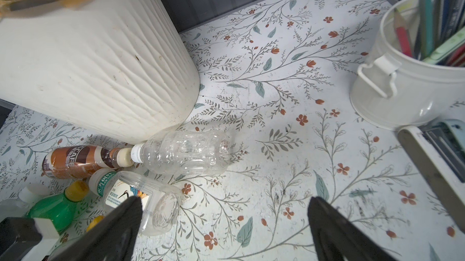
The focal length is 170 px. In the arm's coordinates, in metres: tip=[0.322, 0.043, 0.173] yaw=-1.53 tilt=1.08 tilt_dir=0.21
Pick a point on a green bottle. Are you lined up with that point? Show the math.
Green bottle: pixel (56, 207)
Spot straight below the gripper: (262, 217)
Error right in the picture ~ -0.330 m
Error up in the picture ~ 0.019 m
Picture right, in the arm's axes = (cos(yaw), sin(yaw)) = (cos(-1.53), sin(-1.53)) = (0.041, -0.999)
Picture up, in the arm's axes = (-sin(yaw), cos(yaw)) = (0.999, 0.041)
Move = error right * picture right + error up * picture up = -0.330 * (0.041, -0.999) + 0.019 * (0.999, 0.041) = (0.005, 0.330) m
New position = tip + move = (0.322, 0.043) + (0.005, 0.330) = (0.327, 0.373) m
Length of the move = sqrt(0.005**2 + 0.330**2) = 0.330 m
Lined up (within 0.02 m)? 0.330 >= 0.02, so no
